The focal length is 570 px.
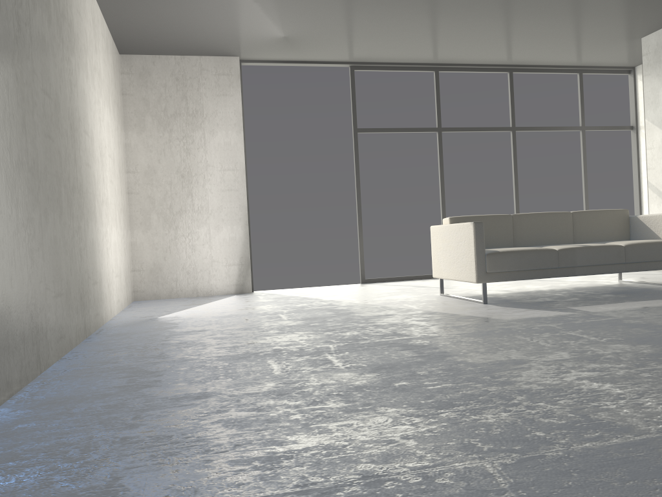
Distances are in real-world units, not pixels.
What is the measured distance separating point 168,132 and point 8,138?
3.78m

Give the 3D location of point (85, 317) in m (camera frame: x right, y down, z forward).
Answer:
(-1.48, 0.42, 3.46)

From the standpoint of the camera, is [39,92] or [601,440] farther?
[39,92]

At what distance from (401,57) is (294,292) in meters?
2.87

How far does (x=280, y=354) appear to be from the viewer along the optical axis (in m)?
2.63

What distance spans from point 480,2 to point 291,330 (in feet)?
11.2

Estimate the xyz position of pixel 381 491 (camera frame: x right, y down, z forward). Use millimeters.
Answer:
(102, 490, 1156)

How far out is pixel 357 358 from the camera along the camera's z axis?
247 centimetres

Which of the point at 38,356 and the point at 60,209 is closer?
the point at 38,356

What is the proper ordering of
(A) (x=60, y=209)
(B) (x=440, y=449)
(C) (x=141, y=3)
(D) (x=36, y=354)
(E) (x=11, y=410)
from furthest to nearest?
(C) (x=141, y=3)
(A) (x=60, y=209)
(D) (x=36, y=354)
(E) (x=11, y=410)
(B) (x=440, y=449)

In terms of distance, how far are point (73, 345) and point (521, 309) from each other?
8.92 ft

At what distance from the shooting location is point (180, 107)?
19.4 feet

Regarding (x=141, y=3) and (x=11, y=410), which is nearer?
(x=11, y=410)

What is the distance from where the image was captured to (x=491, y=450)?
134 cm

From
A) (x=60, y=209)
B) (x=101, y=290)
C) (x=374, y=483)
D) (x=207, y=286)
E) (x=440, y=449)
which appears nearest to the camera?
(x=374, y=483)

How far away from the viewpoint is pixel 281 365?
240 centimetres

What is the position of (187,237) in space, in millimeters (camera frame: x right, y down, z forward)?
(-1484, -111, 5941)

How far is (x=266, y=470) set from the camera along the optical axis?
1.30 metres

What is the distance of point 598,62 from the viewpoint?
696 centimetres

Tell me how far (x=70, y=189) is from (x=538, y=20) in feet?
14.7

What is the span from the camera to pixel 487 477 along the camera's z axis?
1.19 meters

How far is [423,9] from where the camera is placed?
5.05 m

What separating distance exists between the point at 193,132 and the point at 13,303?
404 cm
